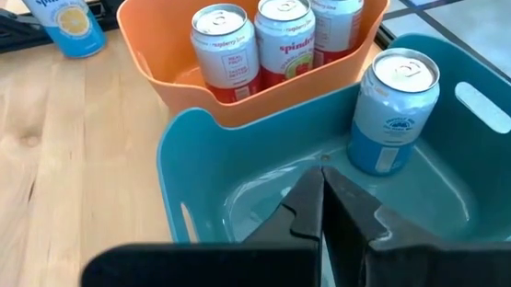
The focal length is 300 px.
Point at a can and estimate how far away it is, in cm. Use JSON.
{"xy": [400, 87], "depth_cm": 24.4}
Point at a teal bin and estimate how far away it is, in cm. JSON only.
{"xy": [485, 179], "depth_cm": 29.4}
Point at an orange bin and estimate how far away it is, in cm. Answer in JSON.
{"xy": [156, 13], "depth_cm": 36.1}
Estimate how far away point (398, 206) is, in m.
0.307
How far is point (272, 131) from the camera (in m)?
0.286
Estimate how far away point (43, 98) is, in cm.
40.8
